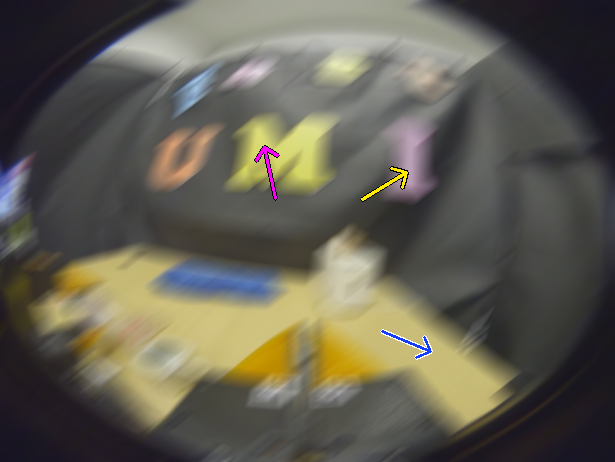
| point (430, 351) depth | 0.273 m |
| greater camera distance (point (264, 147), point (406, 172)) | point (264, 147) |
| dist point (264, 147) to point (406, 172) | 0.468 m |
